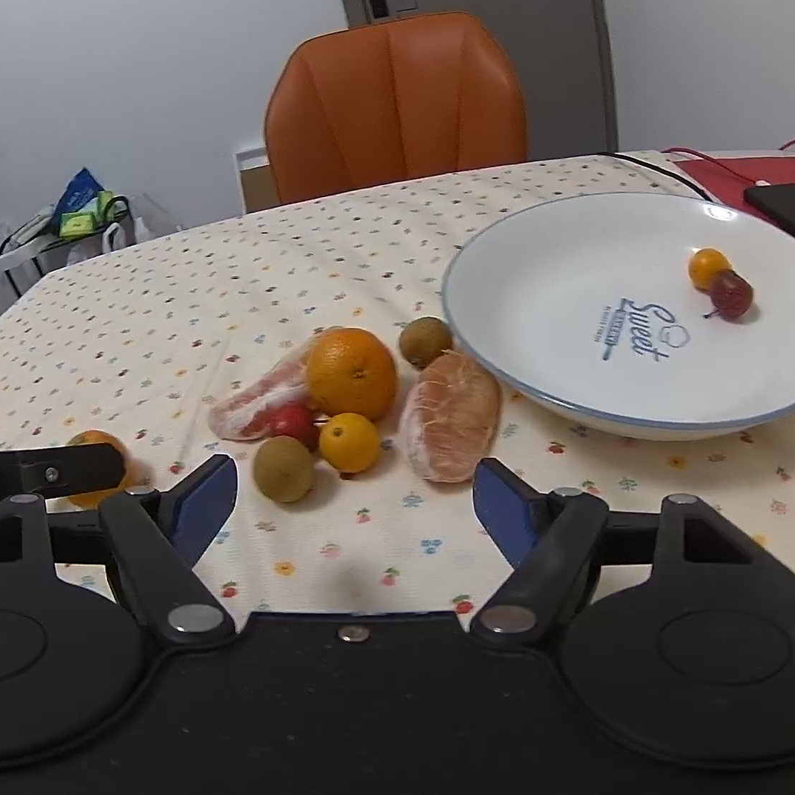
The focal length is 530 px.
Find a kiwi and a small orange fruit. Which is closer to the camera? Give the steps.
Kiwi: at (281, 467), depth: about 20.9 cm
Small orange fruit: at (352, 373), depth: about 23.0 cm
Comparison: 20.9 < 23.0
Answer: kiwi
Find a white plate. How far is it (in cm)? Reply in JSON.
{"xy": [574, 300], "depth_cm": 28.0}
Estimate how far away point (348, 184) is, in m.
1.002
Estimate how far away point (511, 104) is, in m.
0.799
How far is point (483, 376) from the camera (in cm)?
23.9
